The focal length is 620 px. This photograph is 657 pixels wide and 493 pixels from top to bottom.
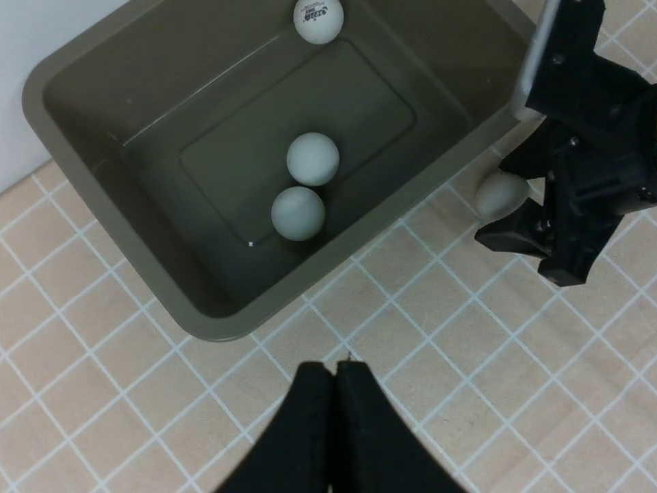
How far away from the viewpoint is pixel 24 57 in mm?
378

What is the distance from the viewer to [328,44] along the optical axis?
20.26 inches

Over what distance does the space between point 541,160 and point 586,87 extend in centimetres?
8.7

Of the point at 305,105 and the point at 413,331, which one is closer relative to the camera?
the point at 413,331

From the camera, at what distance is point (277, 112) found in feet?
1.622

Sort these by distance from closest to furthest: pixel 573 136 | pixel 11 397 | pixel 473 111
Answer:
pixel 573 136
pixel 11 397
pixel 473 111

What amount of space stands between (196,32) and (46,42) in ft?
0.337

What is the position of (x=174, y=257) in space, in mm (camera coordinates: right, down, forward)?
(-102, 8, 408)

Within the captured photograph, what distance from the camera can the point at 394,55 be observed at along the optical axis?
50.6cm

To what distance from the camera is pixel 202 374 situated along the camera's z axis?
0.441 meters

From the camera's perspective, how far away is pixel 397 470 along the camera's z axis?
7.8 centimetres

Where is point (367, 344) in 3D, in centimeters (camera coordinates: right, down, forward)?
(2.8, 7.2, 45.2)

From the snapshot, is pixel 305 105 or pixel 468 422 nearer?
pixel 468 422

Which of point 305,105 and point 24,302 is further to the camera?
point 305,105

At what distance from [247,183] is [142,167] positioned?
8.3 cm

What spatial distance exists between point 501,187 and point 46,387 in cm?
35.6

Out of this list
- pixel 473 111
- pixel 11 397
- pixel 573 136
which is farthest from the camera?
pixel 473 111

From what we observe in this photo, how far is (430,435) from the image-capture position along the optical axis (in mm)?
435

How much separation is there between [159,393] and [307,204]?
6.70 inches

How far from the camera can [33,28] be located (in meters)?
0.362

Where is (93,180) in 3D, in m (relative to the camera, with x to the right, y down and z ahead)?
(-0.141, -0.040, 0.371)

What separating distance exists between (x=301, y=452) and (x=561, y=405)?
0.409 metres

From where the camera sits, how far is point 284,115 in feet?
1.619
